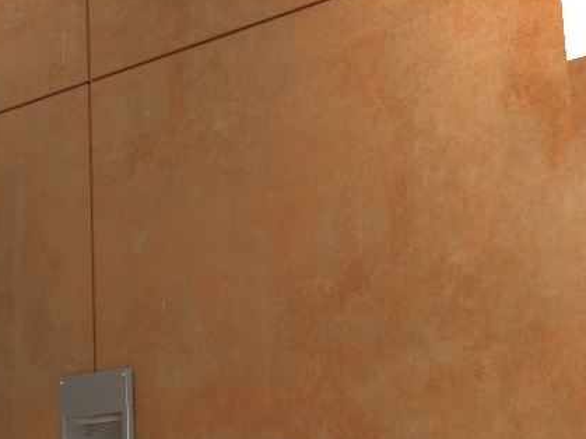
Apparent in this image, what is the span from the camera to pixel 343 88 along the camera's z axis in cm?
243

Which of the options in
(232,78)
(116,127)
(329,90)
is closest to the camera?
(329,90)

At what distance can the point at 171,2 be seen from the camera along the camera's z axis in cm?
278

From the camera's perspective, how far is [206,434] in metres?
2.54

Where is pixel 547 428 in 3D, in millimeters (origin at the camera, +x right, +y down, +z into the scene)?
(426, 350, 2042)

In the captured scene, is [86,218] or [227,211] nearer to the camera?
[227,211]

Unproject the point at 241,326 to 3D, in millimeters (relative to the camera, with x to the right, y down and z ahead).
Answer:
(-104, 217, 2514)

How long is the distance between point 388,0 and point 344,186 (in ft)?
1.20

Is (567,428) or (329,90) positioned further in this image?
(329,90)

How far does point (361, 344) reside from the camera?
231 centimetres

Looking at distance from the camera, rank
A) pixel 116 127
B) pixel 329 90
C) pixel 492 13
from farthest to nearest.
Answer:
pixel 116 127, pixel 329 90, pixel 492 13

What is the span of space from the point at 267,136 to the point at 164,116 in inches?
12.2

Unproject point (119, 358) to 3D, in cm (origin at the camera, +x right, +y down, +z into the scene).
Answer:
(-38, 30, 273)

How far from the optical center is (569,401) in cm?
202

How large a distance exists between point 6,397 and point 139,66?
84 centimetres

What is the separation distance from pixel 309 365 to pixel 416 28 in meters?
0.67

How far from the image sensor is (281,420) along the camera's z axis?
2413 millimetres

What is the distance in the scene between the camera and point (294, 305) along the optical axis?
243 centimetres

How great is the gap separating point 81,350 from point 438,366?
37.6 inches

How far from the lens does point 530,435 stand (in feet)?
6.76

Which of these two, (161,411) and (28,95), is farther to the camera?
(28,95)

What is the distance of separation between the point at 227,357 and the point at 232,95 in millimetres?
545

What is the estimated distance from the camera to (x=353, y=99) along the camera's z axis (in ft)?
7.90
